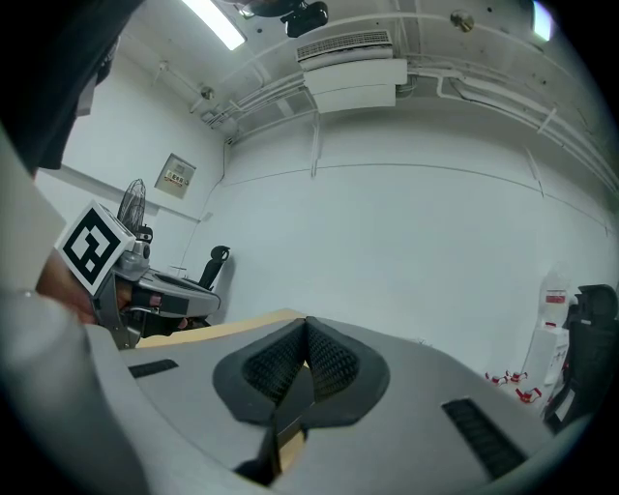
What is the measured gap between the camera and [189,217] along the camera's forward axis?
1818 mm

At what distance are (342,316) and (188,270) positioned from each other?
2344 mm

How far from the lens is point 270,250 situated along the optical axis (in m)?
1.37

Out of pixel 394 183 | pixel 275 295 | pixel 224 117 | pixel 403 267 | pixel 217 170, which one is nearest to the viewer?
pixel 403 267

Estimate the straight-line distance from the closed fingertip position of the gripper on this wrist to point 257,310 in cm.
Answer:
139.6

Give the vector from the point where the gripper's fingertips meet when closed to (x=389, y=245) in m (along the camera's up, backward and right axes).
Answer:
(0.041, -0.850, 0.571)

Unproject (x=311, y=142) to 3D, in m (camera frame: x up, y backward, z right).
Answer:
(1.163, -1.495, 0.031)

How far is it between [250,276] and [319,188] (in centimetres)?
109.6

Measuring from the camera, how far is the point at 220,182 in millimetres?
2117

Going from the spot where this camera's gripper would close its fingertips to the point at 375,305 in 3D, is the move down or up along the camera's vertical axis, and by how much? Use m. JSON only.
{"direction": "down", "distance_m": 0.365}

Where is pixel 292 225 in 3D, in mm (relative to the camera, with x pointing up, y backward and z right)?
(162, -1326, -152)

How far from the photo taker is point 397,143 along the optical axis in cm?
107.5

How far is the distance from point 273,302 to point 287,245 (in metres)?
0.53

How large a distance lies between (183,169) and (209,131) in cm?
78.6

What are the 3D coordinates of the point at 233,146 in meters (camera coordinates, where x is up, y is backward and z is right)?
(1.718, -2.147, -1.338)

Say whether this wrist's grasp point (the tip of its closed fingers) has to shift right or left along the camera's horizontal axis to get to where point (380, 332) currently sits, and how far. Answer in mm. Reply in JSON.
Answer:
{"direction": "right", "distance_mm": 485}

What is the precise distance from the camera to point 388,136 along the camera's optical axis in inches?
44.37

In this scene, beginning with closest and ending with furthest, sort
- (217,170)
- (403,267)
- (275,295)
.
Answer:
(403,267)
(275,295)
(217,170)

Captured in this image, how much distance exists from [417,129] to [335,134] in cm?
86.1

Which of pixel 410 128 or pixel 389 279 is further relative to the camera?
pixel 410 128

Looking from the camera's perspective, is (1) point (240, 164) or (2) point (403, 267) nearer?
(2) point (403, 267)

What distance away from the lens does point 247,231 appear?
1.56 meters

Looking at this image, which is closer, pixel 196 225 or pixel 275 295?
pixel 275 295

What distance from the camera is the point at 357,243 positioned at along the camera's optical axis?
1054 millimetres

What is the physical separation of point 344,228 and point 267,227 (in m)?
0.77

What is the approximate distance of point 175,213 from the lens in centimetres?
163.4

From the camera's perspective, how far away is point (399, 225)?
95.2 cm
